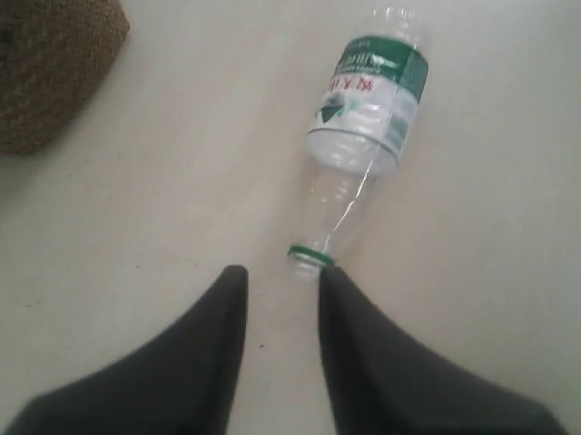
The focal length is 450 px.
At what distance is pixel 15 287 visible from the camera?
329 millimetres

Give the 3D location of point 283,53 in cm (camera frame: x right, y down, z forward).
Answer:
(-0.5, -13.2, 41.0)

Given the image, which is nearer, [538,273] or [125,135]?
[538,273]

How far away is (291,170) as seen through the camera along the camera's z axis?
0.358 metres

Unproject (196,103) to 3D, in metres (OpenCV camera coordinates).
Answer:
(-0.081, -0.082, 0.391)

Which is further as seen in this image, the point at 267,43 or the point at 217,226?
the point at 267,43

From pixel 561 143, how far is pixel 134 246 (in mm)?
339

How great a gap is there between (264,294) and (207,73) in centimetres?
20.9

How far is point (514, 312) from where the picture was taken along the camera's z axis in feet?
0.993

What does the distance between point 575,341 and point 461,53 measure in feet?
0.805

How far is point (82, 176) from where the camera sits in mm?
365

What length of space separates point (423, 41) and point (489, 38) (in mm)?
58

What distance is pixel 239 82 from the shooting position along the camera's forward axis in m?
0.399

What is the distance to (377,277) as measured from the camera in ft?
1.047

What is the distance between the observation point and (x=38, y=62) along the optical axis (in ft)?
0.984

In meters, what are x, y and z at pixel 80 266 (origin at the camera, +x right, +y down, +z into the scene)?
(-0.154, 0.052, 0.333)

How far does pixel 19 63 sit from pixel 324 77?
0.756 feet

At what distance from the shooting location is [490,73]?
0.385m

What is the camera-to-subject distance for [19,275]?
1.092 ft

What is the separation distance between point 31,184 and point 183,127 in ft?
0.424

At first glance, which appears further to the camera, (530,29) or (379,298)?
(530,29)
